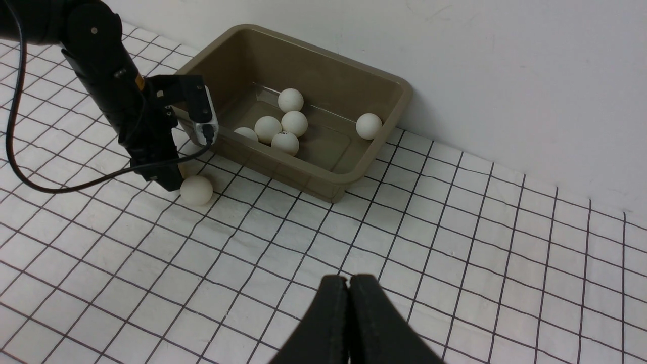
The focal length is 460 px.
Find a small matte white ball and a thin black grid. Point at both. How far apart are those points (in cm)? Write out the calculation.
Small matte white ball: pixel (290, 97), depth ~ 70.5 cm
Thin black grid: pixel (398, 145), depth ~ 70.9 cm
Offset in the image plane ~ 18.2 cm
Depth offset = 70.9 - 70.5 = 0.4 cm
Distance = sqrt(offset in the image plane**2 + depth offset**2) = sqrt(18.2**2 + 0.4**2) = 18.2 cm
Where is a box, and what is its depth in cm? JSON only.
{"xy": [255, 63], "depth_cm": 75.1}
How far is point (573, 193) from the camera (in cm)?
67.3
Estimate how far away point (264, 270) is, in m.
0.559
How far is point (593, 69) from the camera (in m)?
0.540
